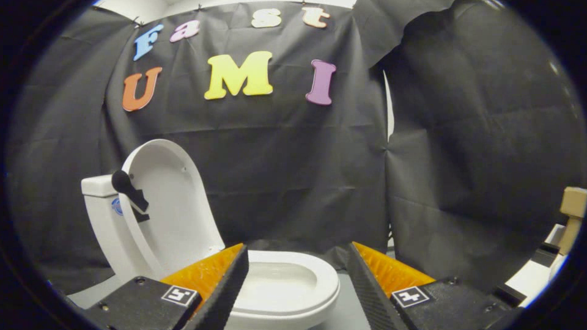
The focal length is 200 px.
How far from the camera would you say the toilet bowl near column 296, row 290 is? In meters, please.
0.462
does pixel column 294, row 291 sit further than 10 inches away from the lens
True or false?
true
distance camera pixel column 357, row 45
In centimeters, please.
92.4
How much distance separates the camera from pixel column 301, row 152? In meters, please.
1.050
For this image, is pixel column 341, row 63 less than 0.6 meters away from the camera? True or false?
false
